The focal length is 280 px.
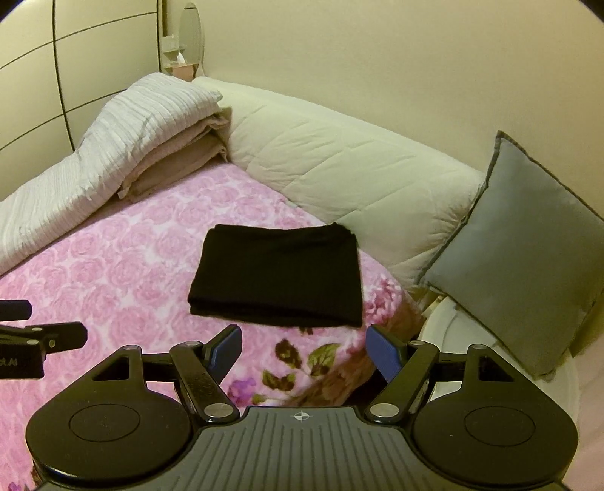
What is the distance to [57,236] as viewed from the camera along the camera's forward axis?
2.379ft

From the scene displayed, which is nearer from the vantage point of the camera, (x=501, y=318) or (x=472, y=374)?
(x=472, y=374)

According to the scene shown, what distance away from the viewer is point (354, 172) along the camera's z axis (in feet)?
2.29

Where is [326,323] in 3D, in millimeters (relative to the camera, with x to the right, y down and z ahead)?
(57, 128, 540)

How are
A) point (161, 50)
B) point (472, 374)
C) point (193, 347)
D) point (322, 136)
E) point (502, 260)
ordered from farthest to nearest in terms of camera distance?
point (161, 50), point (322, 136), point (502, 260), point (193, 347), point (472, 374)

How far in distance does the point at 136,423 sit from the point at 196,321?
573 millimetres

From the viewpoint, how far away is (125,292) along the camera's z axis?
0.62 metres

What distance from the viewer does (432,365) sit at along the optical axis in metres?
0.08

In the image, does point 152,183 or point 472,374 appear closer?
point 472,374

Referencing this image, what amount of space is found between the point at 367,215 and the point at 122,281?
66.5 centimetres

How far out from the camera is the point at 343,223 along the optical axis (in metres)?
0.77

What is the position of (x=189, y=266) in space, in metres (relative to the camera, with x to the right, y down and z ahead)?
(-0.279, 0.022, 0.699)

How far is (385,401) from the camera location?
0.06 metres

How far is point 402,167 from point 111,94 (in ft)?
7.22

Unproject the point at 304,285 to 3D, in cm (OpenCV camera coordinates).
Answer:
(1.7, 5.9, 59.7)

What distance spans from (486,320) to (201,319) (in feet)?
2.06

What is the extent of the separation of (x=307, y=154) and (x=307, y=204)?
0.497ft

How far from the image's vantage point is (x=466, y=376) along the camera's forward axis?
6.4 centimetres

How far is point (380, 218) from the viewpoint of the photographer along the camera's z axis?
673 mm

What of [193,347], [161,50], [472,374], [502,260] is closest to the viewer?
[472,374]

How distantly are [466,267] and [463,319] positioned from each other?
11.3cm

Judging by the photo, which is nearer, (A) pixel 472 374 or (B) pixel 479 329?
(A) pixel 472 374

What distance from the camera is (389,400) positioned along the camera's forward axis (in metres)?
0.06
